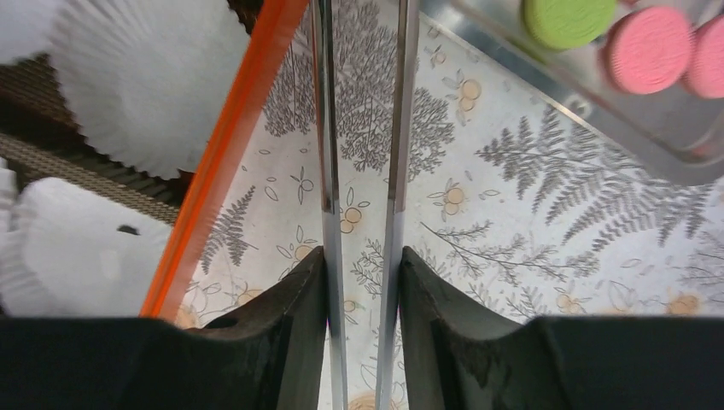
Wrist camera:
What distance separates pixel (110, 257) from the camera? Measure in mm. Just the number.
207
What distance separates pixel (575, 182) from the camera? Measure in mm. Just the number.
221
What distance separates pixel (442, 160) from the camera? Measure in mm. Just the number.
212
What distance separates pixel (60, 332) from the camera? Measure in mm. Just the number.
33
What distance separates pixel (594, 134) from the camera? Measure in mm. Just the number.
215
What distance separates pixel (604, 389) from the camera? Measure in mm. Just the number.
30
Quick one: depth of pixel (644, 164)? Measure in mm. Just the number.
221
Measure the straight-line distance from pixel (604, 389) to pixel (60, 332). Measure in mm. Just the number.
48
